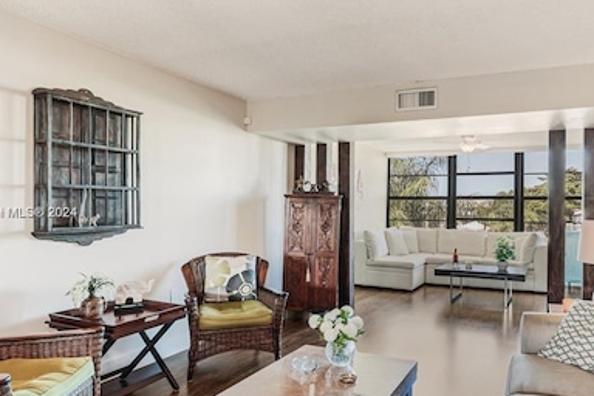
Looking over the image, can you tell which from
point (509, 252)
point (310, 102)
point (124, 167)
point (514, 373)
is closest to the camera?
point (514, 373)

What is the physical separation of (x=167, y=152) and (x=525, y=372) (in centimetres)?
330

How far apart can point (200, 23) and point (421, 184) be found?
6021 millimetres

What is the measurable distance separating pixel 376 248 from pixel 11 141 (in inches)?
200

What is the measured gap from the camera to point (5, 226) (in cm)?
306

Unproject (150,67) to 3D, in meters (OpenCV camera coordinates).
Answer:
(-1.16, -1.08, 3.96)

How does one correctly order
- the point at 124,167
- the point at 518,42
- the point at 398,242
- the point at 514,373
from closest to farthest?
1. the point at 514,373
2. the point at 518,42
3. the point at 124,167
4. the point at 398,242

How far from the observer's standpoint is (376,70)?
3.66m

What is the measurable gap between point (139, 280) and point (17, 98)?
146 centimetres

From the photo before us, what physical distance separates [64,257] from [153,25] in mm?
1697

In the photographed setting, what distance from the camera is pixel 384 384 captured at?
1985 mm

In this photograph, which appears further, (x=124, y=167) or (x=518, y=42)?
(x=124, y=167)

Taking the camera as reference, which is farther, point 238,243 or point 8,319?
point 238,243

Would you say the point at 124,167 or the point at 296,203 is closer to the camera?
the point at 124,167

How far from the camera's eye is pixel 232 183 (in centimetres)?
476

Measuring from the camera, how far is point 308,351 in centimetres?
255

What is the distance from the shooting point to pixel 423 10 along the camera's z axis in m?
2.52

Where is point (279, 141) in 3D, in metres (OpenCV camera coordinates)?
(-0.17, -0.68, 5.43)

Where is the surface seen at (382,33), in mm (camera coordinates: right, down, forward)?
(593, -1101, 2900)

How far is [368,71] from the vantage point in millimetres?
3709

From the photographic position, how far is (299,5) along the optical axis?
261 centimetres

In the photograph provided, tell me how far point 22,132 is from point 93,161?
1.50 feet

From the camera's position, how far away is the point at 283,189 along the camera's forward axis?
5579 mm
